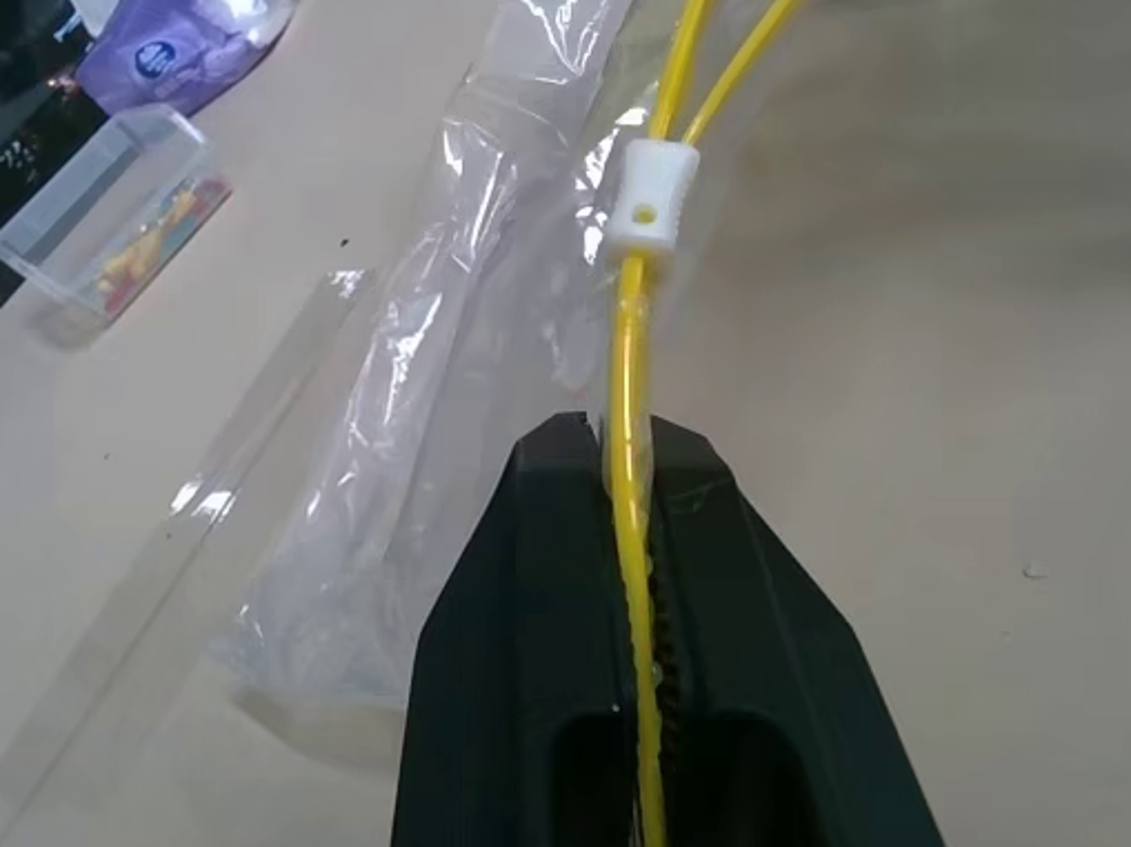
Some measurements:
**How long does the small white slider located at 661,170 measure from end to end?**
Roughly 0.4 in.

